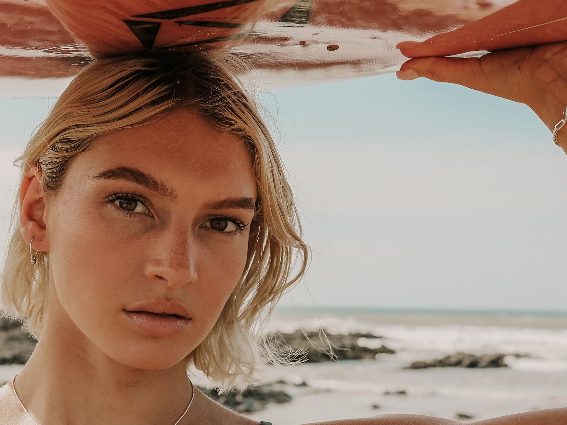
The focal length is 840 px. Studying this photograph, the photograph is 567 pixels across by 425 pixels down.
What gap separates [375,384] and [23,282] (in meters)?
11.6

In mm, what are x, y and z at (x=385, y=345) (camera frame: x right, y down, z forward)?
(2494, 3333, 21021)

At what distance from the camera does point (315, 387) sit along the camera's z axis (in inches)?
482

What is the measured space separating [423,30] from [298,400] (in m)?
9.50

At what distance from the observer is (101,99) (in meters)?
1.73

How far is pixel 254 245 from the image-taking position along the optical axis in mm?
2048

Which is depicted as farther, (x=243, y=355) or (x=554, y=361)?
(x=554, y=361)

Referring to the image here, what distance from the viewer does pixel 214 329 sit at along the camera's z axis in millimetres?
2137

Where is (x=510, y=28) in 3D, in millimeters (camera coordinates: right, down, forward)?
(441, -360, 1723)

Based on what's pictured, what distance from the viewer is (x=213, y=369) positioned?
217 cm

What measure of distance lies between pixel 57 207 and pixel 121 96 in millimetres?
272

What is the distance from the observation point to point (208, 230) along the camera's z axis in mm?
1697

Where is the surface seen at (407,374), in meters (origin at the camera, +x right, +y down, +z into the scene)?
(2.17, 2.89, 15.03)

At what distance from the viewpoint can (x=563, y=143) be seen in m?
1.68

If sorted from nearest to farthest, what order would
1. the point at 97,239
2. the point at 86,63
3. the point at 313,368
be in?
1. the point at 97,239
2. the point at 86,63
3. the point at 313,368

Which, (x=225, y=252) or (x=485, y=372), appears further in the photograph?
(x=485, y=372)

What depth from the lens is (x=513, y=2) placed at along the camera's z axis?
1.62 metres

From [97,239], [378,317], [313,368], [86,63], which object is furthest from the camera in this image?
[378,317]

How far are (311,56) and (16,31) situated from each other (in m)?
0.70

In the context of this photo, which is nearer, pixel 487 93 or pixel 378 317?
pixel 487 93

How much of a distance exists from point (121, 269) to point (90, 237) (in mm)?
95

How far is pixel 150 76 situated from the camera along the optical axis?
68.8 inches

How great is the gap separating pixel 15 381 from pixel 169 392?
0.38 metres
